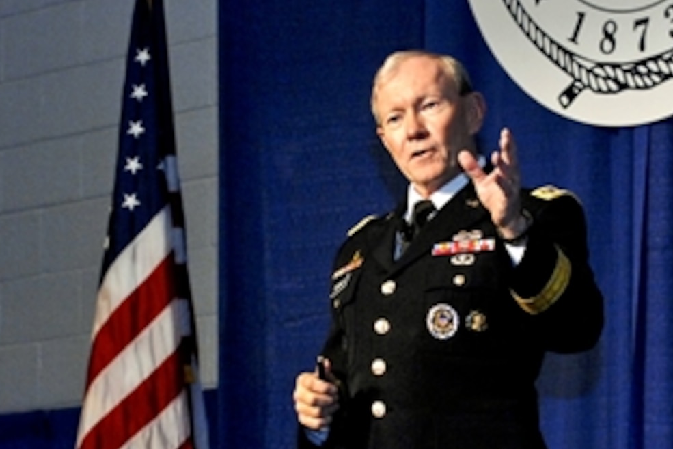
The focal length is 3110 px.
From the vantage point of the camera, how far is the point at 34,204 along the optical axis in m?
8.23

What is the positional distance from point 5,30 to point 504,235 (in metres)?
4.56

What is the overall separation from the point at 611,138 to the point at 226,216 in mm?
1174

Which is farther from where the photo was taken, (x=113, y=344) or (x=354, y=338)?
(x=113, y=344)

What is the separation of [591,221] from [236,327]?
3.59 feet

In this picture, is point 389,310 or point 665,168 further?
point 665,168

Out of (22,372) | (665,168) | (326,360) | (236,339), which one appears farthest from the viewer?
(22,372)

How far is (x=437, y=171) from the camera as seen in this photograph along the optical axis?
15.3 feet

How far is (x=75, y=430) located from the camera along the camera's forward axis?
7517 millimetres

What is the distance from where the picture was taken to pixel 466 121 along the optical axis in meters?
4.75

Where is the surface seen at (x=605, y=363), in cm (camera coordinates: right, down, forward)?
(50, 26, 581)

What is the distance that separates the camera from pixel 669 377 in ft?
18.3

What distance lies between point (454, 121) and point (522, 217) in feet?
1.98

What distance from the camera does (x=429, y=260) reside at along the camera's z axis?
455cm

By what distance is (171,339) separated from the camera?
6696mm

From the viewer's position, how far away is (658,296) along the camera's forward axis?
18.5 ft

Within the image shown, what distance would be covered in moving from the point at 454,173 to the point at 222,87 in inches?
87.8

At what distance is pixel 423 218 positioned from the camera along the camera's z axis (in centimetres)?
469

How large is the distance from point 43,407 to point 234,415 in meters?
1.40

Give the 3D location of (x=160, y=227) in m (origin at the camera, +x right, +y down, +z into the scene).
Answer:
(-0.38, 0.01, 6.83)

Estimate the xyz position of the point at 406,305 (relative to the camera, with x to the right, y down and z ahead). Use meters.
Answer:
(0.10, 0.12, 4.53)

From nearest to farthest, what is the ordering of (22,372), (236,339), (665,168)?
(665,168), (236,339), (22,372)

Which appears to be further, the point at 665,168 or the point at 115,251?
the point at 115,251
